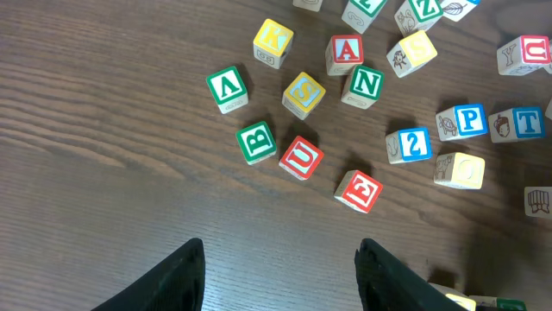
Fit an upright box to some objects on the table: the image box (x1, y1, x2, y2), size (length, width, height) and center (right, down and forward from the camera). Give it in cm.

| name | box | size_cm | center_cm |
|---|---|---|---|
| wooden alphabet block | [334, 170, 383, 213] | [3.3, 3.2, 3.0] | [7.6, 3.5, 26.9] |
| wooden alphabet block | [206, 67, 248, 114] | [3.3, 3.0, 3.0] | [-4.6, -6.1, 27.5] |
| wooden alphabet block | [434, 153, 486, 189] | [3.6, 3.3, 3.1] | [17.8, 1.8, 27.6] |
| wooden alphabet block | [282, 73, 326, 120] | [3.3, 3.1, 3.1] | [2.6, -5.6, 27.7] |
| wooden alphabet block | [386, 128, 433, 164] | [3.1, 3.0, 3.0] | [13.0, -0.8, 27.7] |
| wooden alphabet block | [342, 66, 385, 110] | [3.3, 3.2, 3.0] | [8.5, -6.7, 28.1] |
| wooden alphabet block | [254, 19, 293, 69] | [3.3, 3.2, 3.1] | [-0.3, -10.9, 28.2] |
| wooden alphabet block | [436, 104, 488, 142] | [3.7, 3.1, 3.0] | [18.5, -3.1, 28.2] |
| wooden alphabet block | [325, 35, 364, 76] | [3.2, 3.1, 3.0] | [6.8, -10.0, 28.5] |
| wooden alphabet block | [387, 30, 437, 78] | [3.5, 3.2, 3.1] | [13.8, -10.1, 28.8] |

